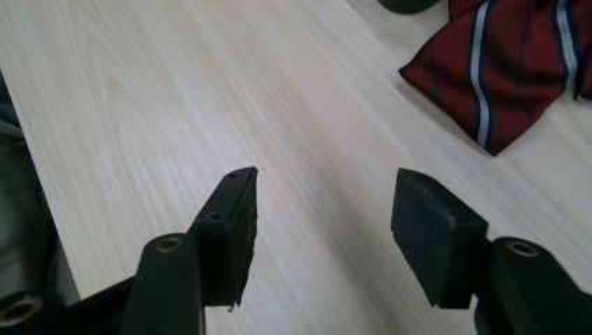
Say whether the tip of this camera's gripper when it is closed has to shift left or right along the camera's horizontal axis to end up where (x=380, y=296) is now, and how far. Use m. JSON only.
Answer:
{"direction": "right", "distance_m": 0.030}

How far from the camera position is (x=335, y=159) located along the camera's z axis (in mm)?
155

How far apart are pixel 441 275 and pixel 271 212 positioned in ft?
0.31

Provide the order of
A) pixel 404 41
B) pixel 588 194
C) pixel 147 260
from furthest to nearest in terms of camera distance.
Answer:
pixel 404 41, pixel 588 194, pixel 147 260

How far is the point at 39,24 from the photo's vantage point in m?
0.22

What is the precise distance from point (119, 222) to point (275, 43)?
13.6 cm

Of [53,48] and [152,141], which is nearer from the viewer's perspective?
[152,141]

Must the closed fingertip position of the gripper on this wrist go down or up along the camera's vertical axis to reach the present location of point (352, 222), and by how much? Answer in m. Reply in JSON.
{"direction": "down", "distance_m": 0.018}

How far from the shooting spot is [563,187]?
133 millimetres

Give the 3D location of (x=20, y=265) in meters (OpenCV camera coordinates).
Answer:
(-0.208, 0.074, 0.228)

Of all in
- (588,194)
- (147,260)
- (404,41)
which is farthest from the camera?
(404,41)

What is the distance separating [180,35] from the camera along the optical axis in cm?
19.0

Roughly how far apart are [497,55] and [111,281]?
22.6 cm

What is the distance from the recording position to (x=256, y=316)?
0.15 metres

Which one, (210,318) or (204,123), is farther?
(204,123)

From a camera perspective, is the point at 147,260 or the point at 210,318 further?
the point at 210,318

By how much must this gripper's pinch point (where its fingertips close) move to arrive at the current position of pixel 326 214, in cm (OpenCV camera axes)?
(0.6, 1.4, 3.8)

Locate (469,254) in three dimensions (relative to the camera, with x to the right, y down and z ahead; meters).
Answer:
(0.040, 0.020, 0.070)

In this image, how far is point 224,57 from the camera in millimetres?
181

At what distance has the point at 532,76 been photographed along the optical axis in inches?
5.30

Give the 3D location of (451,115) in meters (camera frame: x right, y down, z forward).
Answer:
(0.074, -0.025, 0.142)

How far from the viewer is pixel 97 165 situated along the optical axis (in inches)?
7.19

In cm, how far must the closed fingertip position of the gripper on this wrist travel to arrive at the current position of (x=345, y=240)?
4.6

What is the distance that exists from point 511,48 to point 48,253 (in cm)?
34.2

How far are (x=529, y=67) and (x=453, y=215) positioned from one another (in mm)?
109

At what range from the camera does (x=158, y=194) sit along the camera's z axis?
17.1 cm

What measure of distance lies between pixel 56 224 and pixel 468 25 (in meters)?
0.25
